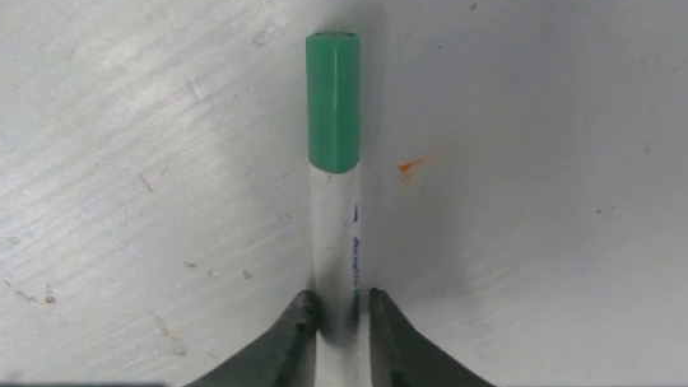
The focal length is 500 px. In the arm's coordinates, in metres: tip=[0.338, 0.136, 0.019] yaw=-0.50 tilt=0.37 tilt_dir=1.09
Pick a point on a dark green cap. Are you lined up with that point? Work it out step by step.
Dark green cap: at (334, 52)
Going straight down, the gripper lands at: (343, 299)
Error right in the image ≈ -0.002 m
Error up in the image ≈ 0.072 m
Image right, in the arm's axes = (cos(yaw), sin(yaw)) = (cos(-0.50), sin(-0.50)) = (0.878, -0.479)
Image up, in the arm's axes = (-sin(yaw), cos(yaw)) = (0.479, 0.878)
Move = error right × image right + error up × image up = -0.002 × (0.878, -0.479) + 0.072 × (0.479, 0.878) = (0.033, 0.064) m
Target = tip + move = (0.338, 0.136) + (0.033, 0.064) = (0.371, 0.200) m
Distance to move = √(0.033² + 0.064²) = 0.072 m
Lined up (within 0.02 m)? 0.072 ≥ 0.02, so no
